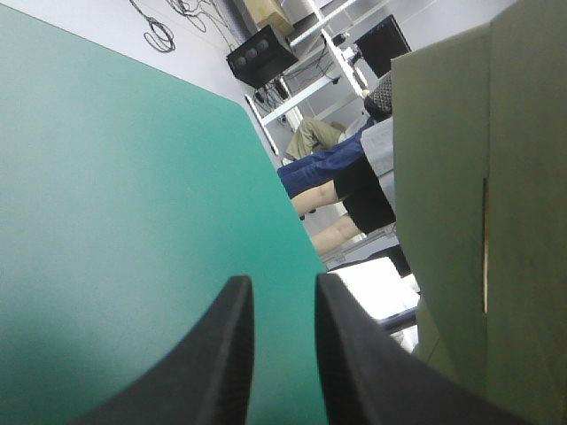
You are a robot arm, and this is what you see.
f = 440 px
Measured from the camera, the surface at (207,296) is forty-nine centimetres away.
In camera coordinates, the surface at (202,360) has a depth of eight centimetres.
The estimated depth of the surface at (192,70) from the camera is three hundred eight centimetres.
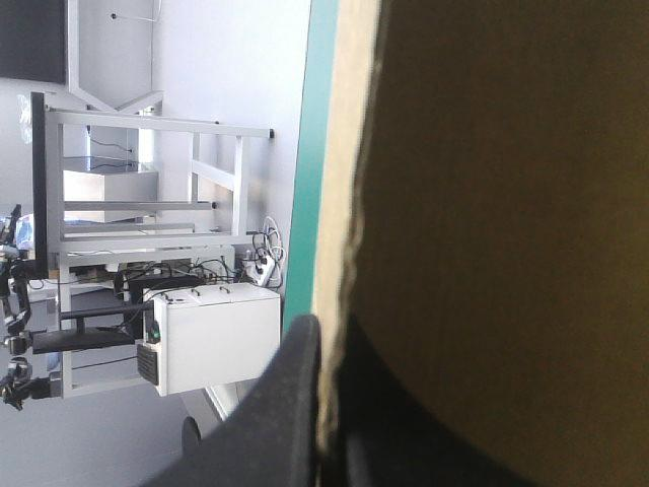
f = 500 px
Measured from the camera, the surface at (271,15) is two hundred forty-one centimetres away.
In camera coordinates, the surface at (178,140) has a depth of three hundred forty-four centimetres.
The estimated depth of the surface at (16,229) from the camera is two hundred twenty centimetres.
